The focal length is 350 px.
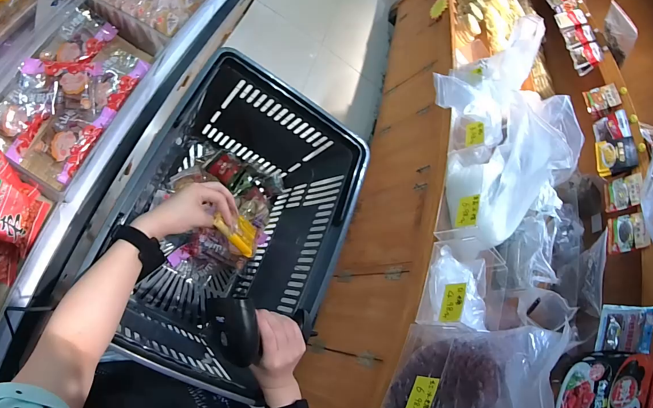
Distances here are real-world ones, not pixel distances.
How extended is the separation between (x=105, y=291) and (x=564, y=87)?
2282 mm

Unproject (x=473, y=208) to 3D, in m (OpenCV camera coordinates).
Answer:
(0.442, 0.020, 0.986)

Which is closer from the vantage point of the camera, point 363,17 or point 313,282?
point 313,282

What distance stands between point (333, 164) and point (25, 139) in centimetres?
53.9

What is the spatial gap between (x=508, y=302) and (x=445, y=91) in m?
0.75

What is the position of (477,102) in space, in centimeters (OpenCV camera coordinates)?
(53.5, -32.3, 109.6)

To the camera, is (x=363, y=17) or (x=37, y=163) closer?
(x=37, y=163)

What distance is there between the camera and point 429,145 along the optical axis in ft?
4.46

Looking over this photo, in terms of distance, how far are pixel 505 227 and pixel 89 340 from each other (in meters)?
1.22

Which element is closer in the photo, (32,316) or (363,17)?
(32,316)

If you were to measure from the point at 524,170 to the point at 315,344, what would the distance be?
3.312 feet

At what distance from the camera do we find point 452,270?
0.97 meters

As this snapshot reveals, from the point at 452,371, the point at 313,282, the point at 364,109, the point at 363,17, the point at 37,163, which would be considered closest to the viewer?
the point at 37,163

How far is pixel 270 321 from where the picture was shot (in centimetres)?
40.5

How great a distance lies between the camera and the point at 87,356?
27.0cm

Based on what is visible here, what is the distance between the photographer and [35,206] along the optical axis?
0.33 metres

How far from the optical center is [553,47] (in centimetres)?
173.4

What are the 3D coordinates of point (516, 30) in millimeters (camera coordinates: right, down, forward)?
(802, -636, 1129)

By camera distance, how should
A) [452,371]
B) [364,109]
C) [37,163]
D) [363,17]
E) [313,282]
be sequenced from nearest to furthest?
[37,163] < [313,282] < [452,371] < [364,109] < [363,17]

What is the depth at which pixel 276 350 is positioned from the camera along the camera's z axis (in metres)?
0.39

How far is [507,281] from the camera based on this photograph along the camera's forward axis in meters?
1.06

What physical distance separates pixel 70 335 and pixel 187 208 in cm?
21.2

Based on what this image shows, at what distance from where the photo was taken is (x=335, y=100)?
1973mm
